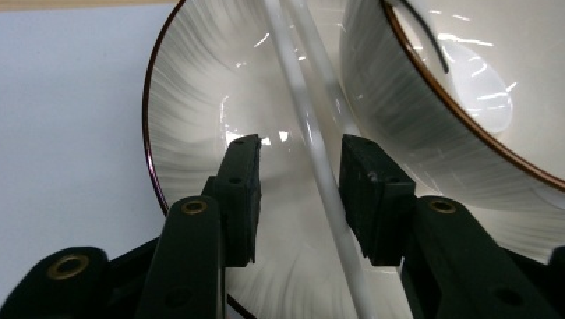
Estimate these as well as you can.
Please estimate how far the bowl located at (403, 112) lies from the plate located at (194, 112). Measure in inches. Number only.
3.0
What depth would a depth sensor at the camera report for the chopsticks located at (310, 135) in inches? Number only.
4.1
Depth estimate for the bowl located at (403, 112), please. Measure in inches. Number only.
3.3
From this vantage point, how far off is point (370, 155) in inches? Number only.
3.4
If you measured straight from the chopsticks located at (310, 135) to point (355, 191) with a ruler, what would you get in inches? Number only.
1.0
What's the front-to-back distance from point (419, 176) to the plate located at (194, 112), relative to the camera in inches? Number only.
1.0
